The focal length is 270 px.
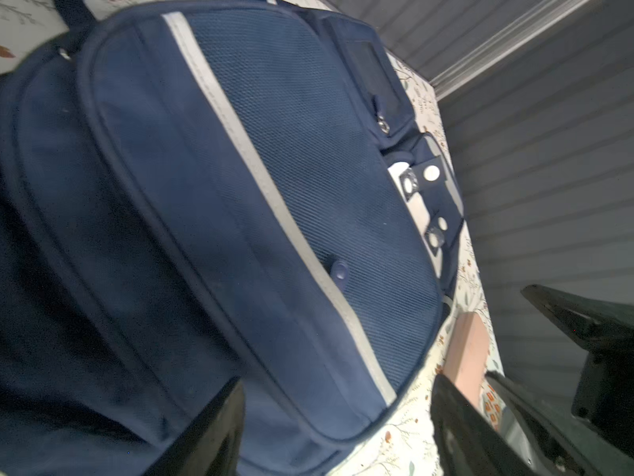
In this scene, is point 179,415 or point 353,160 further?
point 353,160

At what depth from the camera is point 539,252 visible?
545 millimetres

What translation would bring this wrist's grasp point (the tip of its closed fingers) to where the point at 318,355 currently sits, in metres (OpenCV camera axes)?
(-0.005, 0.008, 0.050)

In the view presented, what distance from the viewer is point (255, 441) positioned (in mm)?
127

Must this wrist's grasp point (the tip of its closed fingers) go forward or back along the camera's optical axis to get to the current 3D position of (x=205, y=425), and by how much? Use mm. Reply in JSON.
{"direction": "back", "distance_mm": 21}

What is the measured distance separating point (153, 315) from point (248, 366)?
4.7cm

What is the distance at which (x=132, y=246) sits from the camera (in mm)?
123

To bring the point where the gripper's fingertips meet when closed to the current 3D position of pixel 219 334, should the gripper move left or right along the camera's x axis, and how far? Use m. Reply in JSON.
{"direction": "left", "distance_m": 0.050}

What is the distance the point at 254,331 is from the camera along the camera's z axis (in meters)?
0.127

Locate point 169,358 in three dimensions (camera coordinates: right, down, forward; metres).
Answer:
(-0.064, 0.049, 0.122)

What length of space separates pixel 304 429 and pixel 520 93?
29.59 inches

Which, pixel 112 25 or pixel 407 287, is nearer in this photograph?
pixel 112 25

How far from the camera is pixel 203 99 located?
5.09 inches

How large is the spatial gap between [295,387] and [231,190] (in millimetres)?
96

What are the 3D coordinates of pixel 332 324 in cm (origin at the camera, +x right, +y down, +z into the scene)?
(0.9, 4.5, 14.8)

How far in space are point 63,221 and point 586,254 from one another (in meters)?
0.735

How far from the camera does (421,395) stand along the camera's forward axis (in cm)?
36.6

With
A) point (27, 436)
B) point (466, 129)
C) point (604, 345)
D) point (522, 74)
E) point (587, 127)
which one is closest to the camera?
point (27, 436)

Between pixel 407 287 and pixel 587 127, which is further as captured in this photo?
pixel 587 127

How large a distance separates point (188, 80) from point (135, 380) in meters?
0.126

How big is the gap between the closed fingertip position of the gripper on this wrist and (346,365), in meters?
0.058

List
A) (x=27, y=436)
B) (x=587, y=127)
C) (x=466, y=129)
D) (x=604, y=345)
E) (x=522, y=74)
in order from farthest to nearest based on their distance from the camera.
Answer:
(x=466, y=129) → (x=522, y=74) → (x=587, y=127) → (x=604, y=345) → (x=27, y=436)

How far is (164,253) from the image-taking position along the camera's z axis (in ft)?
0.403

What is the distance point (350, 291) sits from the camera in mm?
165

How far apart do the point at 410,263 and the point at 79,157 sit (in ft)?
0.669

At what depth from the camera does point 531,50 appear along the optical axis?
552 mm

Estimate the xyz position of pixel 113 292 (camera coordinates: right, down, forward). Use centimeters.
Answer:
(-8.5, 2.2, 11.8)
